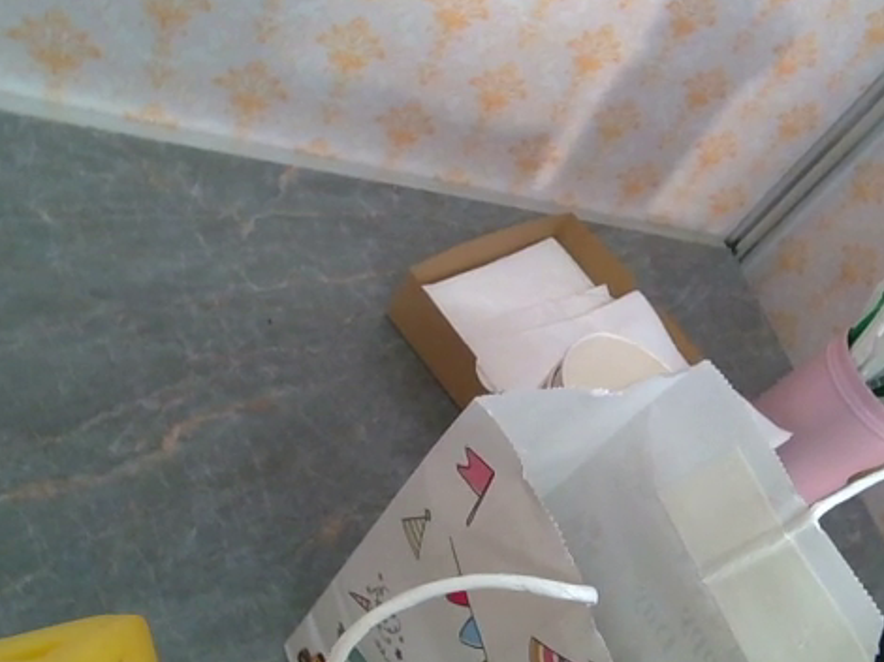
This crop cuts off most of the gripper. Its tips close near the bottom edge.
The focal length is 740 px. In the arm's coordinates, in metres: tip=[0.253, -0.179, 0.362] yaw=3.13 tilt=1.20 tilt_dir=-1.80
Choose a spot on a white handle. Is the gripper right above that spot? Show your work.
White handle: pixel (467, 582)
Where the gripper would land: below the picture
Gap right in the picture ≈ 0.026 m
Gap up in the picture ≈ 0.042 m
Picture right, in the arm's axes = (cos(yaw), sin(yaw)) = (cos(3.13), sin(3.13)) = (-1.000, 0.012)
Picture up, in the arm's axes = (-sin(yaw), cos(yaw)) = (-0.012, -1.000)
Move = gap right × picture right + gap up × picture up = 0.026 × (-1.000, 0.012) + 0.042 × (-0.012, -1.000) = (-0.027, -0.042) m
New position = tip + move = (0.253, -0.179) + (-0.027, -0.042) = (0.226, -0.221) m
Distance to move = √((-0.027)² + (-0.042)²) = 0.050 m
Lined up (within 0.02 m)? 0.050 ≥ 0.02, so no
